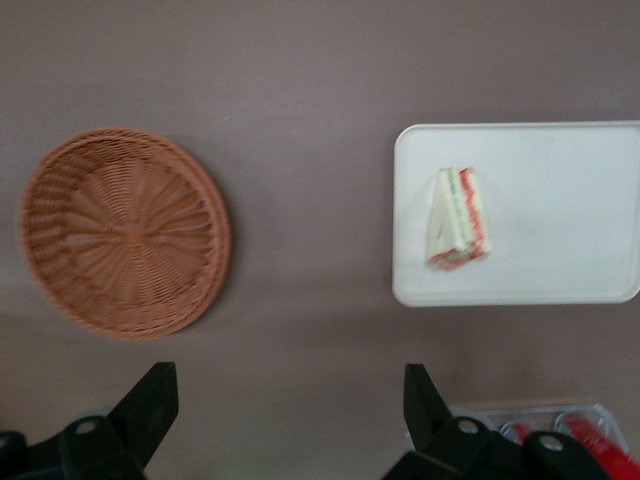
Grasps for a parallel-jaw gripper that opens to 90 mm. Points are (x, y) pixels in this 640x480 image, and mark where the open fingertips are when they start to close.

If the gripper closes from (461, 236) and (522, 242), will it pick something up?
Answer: No

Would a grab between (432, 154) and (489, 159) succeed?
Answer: No

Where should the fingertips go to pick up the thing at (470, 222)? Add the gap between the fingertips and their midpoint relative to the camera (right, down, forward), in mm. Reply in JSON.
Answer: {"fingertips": [[434, 233], [497, 235]], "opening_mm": 82, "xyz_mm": [186, -14, 503]}

